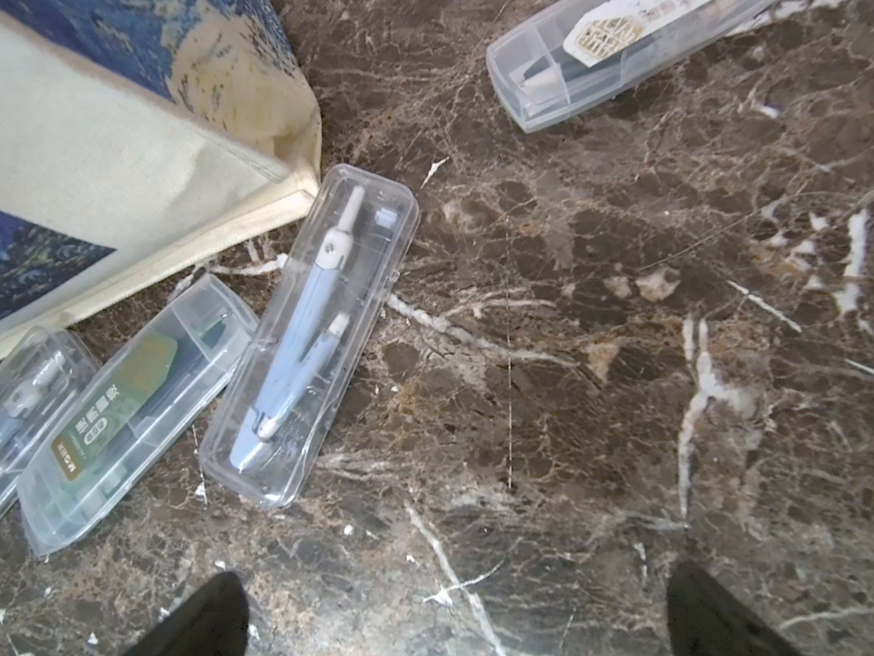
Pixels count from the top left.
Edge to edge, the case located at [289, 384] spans 5 centimetres.
